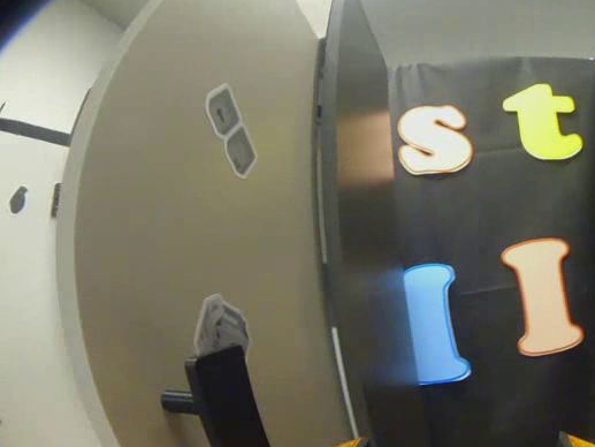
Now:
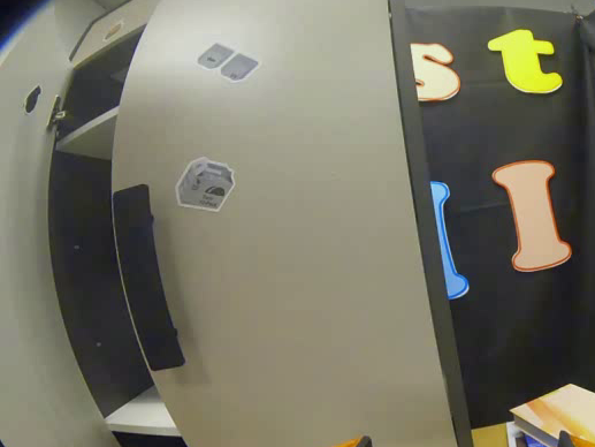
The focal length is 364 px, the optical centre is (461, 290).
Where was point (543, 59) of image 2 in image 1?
[562, 118]
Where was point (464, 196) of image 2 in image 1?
[469, 278]
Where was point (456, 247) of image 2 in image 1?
[458, 330]
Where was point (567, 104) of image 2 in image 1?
[588, 171]
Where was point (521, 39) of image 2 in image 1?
[539, 96]
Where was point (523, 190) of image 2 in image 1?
[533, 271]
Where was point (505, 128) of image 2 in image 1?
[519, 202]
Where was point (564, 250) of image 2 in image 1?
[575, 334]
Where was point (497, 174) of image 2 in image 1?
[507, 254]
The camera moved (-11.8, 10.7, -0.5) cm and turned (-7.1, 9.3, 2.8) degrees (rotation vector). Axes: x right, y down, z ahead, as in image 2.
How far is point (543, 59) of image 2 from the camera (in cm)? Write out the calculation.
Same point in image 1: (562, 118)
Lens distortion: too large to triangulate
Estimated depth ~ 80.9 cm
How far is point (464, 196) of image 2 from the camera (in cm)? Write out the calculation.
Same point in image 1: (469, 278)
Lens distortion: too large to triangulate
Estimated depth ~ 77.2 cm
